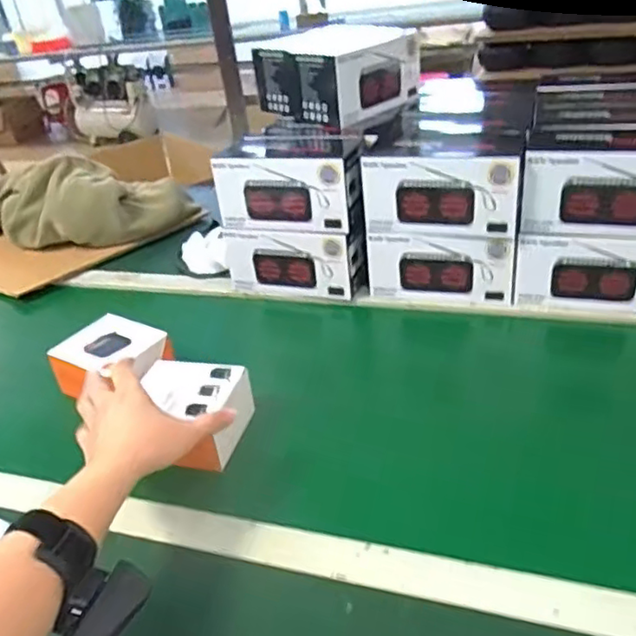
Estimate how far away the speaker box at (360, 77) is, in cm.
95.4
